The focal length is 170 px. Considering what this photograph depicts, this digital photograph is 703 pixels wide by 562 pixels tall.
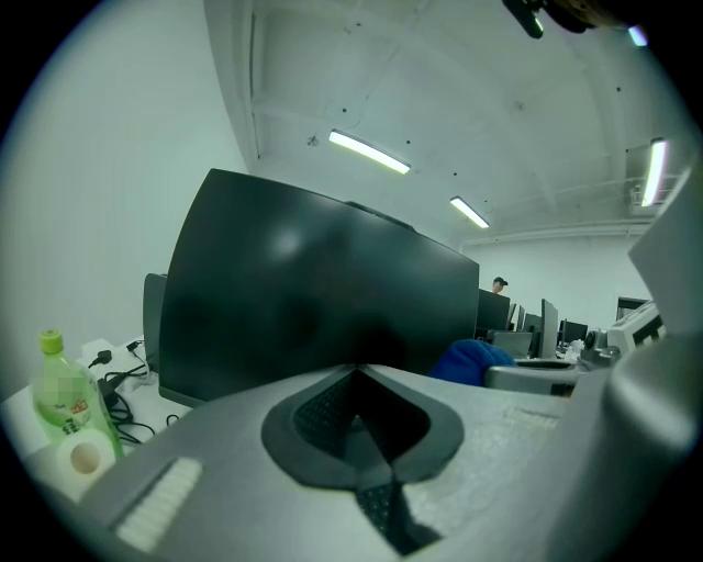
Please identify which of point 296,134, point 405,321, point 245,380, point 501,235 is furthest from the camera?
point 501,235

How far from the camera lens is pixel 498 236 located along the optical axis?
3.045 meters

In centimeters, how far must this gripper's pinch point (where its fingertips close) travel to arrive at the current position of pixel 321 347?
11.2

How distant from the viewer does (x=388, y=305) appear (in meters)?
0.242

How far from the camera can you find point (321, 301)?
21.0cm

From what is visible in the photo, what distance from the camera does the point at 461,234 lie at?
399.5 cm

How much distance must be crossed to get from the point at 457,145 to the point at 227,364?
3.247 m

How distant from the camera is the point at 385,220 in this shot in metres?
0.253

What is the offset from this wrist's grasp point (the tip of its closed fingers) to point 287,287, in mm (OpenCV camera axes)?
(-90, -48, 87)

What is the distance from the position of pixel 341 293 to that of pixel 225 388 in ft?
0.655

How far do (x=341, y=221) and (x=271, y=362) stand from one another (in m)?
0.211

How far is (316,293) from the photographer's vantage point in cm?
20.9

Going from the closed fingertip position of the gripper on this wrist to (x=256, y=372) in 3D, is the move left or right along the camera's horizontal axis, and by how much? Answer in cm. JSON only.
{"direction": "left", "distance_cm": 13.0}

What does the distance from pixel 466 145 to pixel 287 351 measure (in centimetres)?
319.9

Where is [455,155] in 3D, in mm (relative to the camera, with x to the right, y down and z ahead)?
(1629, -2047, 2022)

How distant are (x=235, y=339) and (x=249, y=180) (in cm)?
21.1

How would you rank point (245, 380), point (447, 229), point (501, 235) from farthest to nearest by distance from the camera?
point (447, 229), point (501, 235), point (245, 380)

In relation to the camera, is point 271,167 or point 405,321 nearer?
point 405,321

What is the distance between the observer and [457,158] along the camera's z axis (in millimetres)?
2064

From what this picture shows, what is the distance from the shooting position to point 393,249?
0.254m

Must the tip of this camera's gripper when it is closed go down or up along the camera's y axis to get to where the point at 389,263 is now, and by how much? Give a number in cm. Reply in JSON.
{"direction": "up", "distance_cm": 8.2}

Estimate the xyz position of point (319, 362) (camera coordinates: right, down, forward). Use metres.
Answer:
(-0.045, 0.105, 0.201)

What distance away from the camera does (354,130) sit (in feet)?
6.671

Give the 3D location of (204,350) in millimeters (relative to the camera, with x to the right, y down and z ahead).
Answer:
(-184, 85, 156)

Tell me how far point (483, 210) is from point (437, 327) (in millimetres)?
4193

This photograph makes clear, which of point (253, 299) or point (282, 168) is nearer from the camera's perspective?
point (253, 299)
